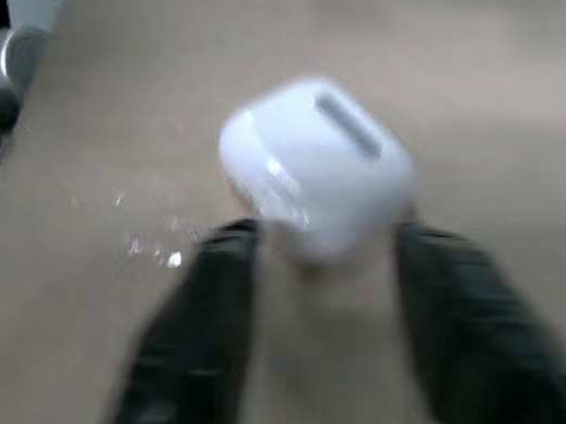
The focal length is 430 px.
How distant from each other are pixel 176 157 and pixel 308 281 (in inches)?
2.27

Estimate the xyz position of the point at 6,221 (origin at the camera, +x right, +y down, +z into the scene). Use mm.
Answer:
(-78, 3, 120)

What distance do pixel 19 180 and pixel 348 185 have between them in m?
0.098

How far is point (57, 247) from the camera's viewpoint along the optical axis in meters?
0.116

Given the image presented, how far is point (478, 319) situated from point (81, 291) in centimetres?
9.3

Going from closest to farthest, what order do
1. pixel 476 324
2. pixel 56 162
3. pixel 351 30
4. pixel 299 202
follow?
pixel 476 324 → pixel 299 202 → pixel 56 162 → pixel 351 30

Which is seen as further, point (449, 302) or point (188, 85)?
point (188, 85)

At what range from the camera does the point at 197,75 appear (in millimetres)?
151

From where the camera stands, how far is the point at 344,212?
102 millimetres

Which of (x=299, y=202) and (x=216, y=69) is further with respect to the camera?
(x=216, y=69)

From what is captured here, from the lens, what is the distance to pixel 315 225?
0.102 meters

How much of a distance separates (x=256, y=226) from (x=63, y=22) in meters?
0.130

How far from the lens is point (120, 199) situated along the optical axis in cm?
12.5

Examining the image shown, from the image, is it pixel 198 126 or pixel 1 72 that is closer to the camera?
pixel 198 126

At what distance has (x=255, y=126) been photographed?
11.2 centimetres

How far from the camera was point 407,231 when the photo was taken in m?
0.087

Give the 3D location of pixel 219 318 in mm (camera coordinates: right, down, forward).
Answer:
(-10, 16, 65)

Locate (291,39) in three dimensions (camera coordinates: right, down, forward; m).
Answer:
(0.003, -0.066, 0.163)

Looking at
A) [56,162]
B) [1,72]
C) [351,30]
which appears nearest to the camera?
[56,162]

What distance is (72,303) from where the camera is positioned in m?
0.108

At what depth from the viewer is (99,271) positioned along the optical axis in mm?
113

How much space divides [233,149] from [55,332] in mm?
62
